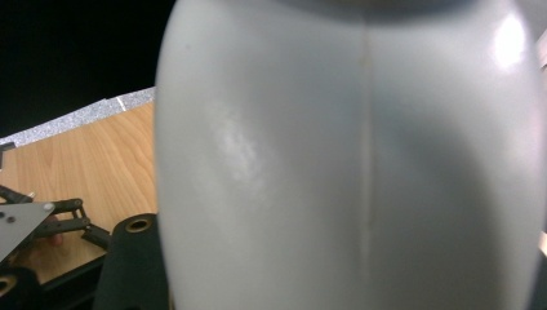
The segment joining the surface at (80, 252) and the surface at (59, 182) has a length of 0.12m.
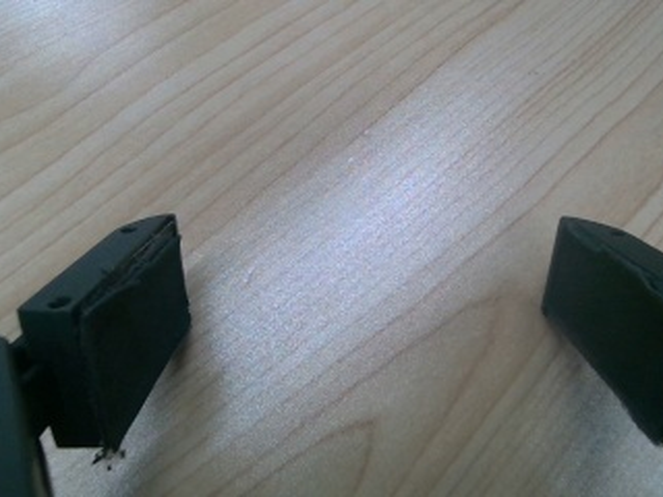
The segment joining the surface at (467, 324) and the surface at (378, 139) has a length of 0.05m.
